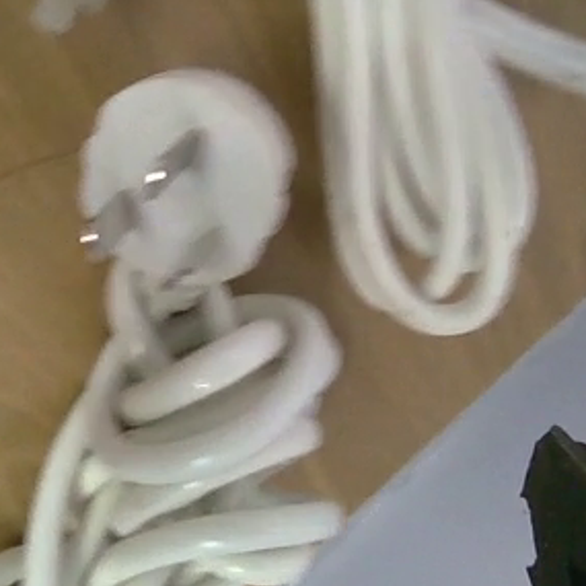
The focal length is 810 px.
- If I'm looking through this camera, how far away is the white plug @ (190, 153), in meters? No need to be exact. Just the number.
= 0.13
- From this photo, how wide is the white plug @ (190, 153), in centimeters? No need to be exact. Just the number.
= 3
